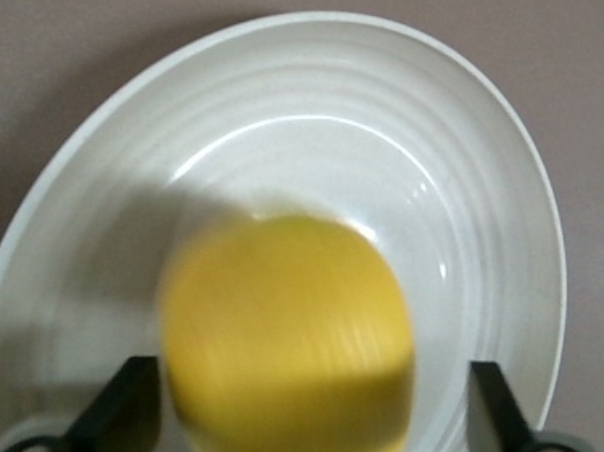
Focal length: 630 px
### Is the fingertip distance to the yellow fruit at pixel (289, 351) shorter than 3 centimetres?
Nope.

